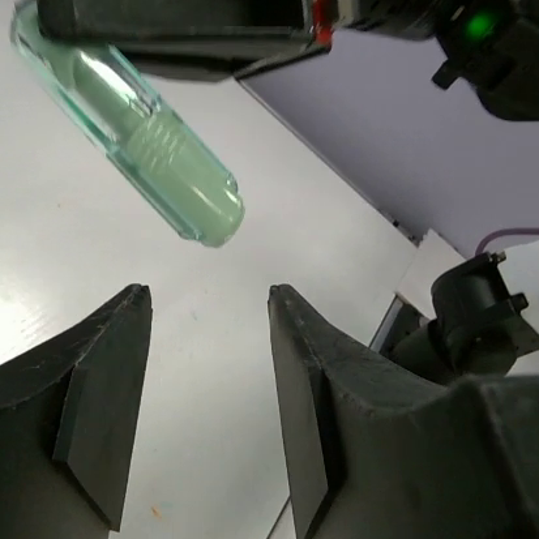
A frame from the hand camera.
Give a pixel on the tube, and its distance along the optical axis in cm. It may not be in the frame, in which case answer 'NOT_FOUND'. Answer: (x=135, y=132), 14.5 centimetres
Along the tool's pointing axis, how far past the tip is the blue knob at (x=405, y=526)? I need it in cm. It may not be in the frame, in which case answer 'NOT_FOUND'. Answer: NOT_FOUND
